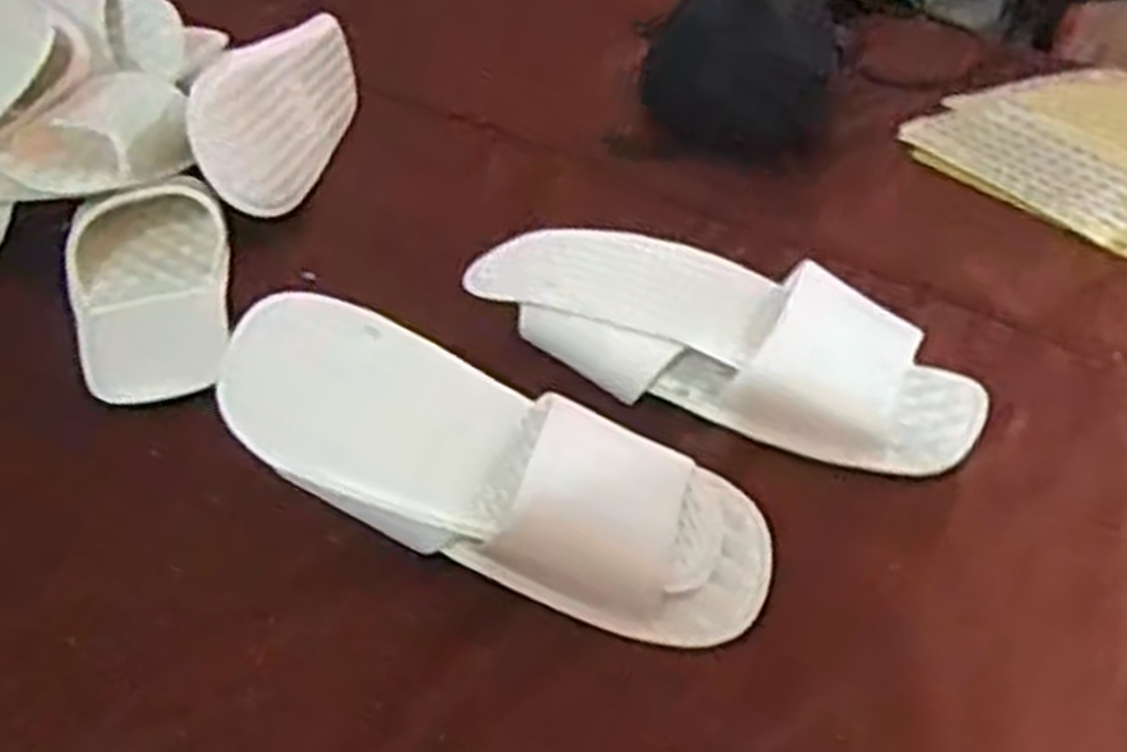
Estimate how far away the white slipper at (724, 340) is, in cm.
62.5
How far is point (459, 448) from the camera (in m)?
0.50
